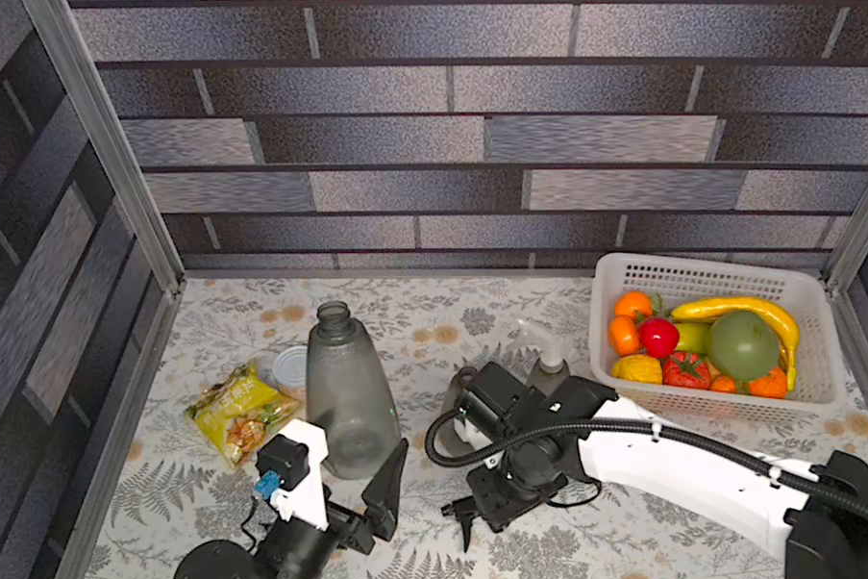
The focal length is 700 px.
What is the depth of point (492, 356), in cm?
112.4
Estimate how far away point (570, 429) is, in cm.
59.7
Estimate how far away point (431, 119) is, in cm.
105.4
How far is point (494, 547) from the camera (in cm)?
92.1
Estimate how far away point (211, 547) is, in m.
0.502
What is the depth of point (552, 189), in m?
1.150
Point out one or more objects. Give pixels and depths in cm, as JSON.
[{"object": "yellow snack packet", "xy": [236, 413], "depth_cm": 100.5}]
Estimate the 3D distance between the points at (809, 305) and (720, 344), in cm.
17.9
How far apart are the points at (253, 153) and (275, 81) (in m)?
0.136
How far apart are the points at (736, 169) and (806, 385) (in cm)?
35.7
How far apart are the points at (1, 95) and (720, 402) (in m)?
0.996
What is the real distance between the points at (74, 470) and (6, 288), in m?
0.291
